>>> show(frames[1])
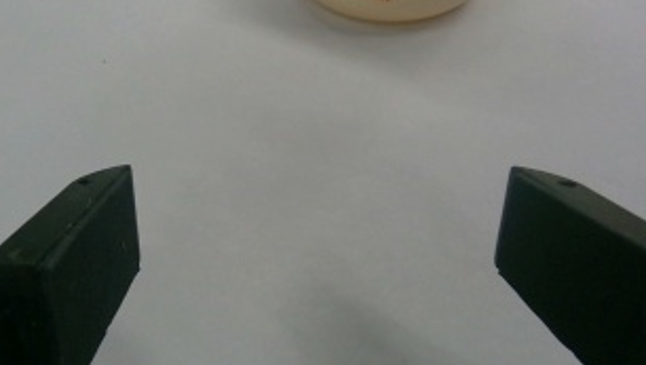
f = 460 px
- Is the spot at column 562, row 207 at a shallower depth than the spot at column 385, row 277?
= yes
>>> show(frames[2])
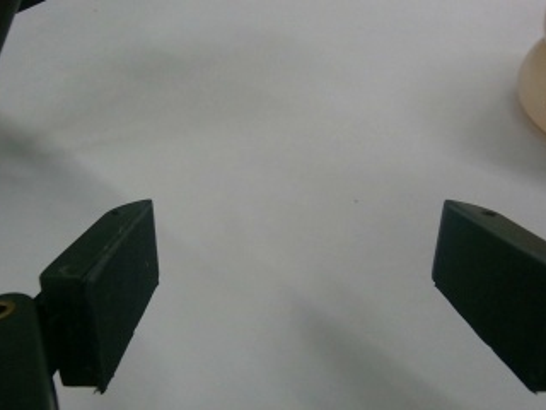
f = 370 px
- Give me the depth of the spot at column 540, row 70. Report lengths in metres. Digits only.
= 0.19
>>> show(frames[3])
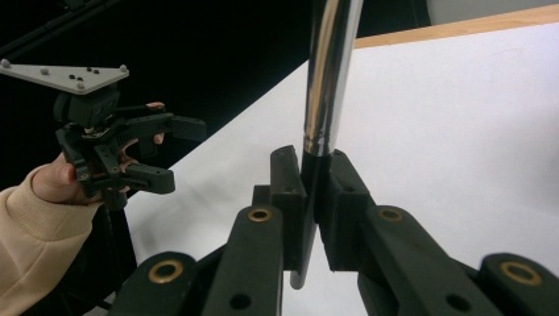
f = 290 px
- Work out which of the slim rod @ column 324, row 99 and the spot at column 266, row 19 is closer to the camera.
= slim rod @ column 324, row 99
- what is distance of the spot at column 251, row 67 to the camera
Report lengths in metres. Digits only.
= 1.20
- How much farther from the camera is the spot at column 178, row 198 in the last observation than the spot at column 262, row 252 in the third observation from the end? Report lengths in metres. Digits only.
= 0.28
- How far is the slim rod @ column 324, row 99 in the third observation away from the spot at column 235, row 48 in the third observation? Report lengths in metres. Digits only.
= 1.17
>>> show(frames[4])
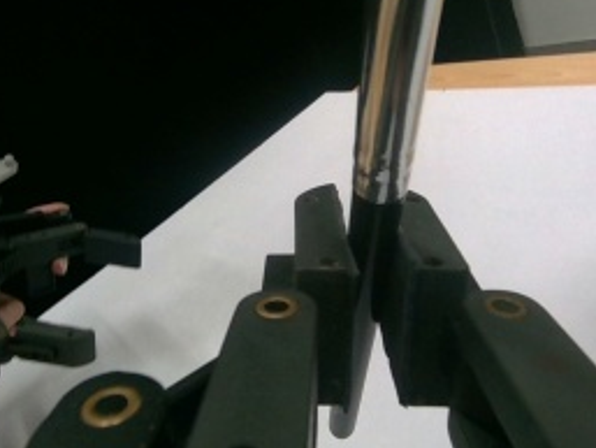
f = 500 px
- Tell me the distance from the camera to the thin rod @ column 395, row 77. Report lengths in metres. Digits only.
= 0.07
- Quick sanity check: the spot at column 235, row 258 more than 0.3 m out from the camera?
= yes
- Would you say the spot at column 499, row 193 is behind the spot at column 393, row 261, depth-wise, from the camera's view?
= yes
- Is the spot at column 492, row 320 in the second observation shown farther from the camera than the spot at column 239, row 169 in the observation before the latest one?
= no
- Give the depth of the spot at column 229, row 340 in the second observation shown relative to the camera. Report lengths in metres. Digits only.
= 0.15
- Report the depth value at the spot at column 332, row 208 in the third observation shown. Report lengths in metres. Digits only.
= 0.08
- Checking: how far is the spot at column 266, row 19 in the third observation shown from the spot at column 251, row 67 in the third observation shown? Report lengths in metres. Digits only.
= 0.21
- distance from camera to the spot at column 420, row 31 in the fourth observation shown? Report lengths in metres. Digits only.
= 0.07
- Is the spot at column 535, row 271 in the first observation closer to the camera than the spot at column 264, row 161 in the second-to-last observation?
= yes
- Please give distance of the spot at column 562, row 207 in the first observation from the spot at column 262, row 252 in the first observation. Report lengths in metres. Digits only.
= 0.09
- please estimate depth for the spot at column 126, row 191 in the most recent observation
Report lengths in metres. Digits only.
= 1.14
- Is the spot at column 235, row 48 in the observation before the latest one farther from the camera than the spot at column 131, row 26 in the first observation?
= yes
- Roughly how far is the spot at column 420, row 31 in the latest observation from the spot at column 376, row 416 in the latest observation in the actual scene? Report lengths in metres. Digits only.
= 0.22
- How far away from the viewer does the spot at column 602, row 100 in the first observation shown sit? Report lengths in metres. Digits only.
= 0.20
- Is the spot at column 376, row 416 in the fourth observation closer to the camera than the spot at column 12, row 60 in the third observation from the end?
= yes
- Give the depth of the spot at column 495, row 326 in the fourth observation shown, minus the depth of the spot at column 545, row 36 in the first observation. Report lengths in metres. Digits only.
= -0.15
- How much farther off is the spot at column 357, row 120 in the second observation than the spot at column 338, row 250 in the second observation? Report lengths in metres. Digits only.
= 0.05
